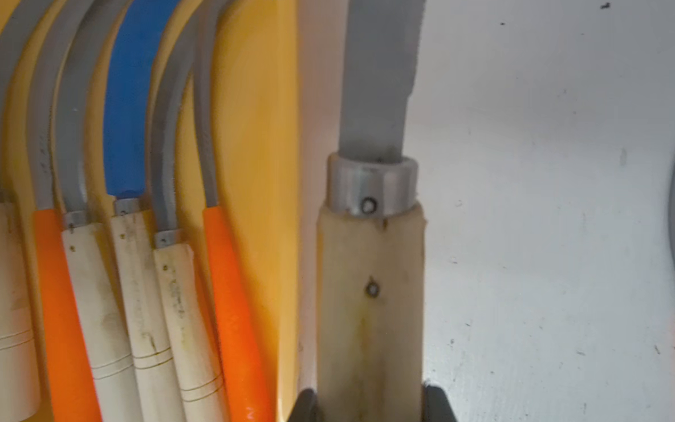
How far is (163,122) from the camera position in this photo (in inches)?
8.41

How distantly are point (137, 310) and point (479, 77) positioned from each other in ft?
0.720

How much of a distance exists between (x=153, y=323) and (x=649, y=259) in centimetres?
26.9

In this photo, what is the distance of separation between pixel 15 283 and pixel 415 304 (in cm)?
27.1

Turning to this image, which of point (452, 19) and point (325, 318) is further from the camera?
point (452, 19)

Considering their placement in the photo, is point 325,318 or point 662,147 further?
point 662,147

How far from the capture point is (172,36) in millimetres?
214

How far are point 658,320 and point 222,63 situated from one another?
0.273 m

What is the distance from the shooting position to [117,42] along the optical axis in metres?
0.209

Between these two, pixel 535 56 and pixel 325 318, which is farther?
pixel 535 56

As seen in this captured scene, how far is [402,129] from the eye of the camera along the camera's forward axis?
2.35 inches

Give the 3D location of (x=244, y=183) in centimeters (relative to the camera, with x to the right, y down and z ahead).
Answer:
(-5.3, -1.5, 21.9)

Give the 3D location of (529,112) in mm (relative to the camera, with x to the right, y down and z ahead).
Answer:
(102, -50, 203)

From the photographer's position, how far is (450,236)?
0.712 feet

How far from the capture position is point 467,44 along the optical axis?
0.203m

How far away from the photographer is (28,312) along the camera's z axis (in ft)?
0.781

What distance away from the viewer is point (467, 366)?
223 millimetres

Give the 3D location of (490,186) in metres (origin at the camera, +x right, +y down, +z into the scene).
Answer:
(0.084, -0.013, 0.211)

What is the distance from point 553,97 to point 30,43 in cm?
30.1

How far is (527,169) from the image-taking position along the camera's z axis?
208 millimetres
